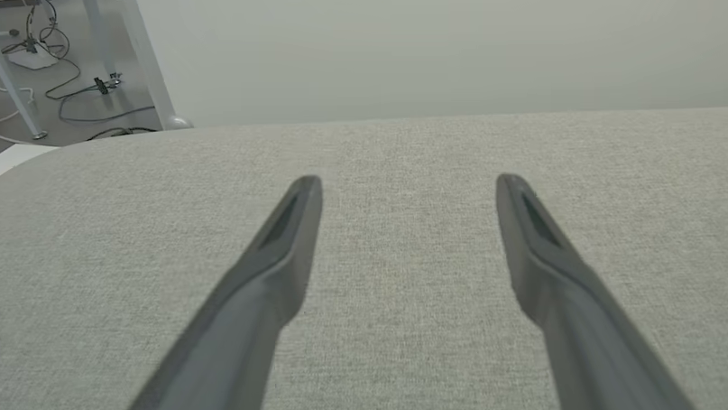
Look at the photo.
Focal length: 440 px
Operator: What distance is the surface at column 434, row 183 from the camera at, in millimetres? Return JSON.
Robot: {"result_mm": 296}
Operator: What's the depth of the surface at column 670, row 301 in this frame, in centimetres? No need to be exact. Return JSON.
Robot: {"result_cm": 21}
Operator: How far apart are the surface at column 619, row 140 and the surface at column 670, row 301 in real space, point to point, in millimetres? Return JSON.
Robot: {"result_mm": 161}
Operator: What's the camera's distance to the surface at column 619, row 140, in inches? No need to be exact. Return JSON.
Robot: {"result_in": 13}
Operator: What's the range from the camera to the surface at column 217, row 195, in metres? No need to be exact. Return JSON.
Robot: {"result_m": 0.31}
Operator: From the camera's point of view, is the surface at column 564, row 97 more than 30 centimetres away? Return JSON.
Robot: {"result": true}
